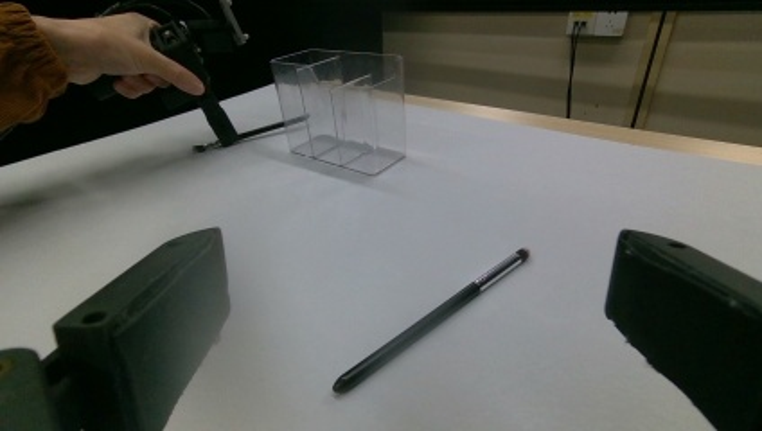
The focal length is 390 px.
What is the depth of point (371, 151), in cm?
36.4
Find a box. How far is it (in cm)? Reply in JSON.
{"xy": [347, 108], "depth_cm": 35.3}
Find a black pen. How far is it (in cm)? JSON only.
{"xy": [432, 322], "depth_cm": 21.8}
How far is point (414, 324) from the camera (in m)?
0.222
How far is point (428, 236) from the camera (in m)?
0.291
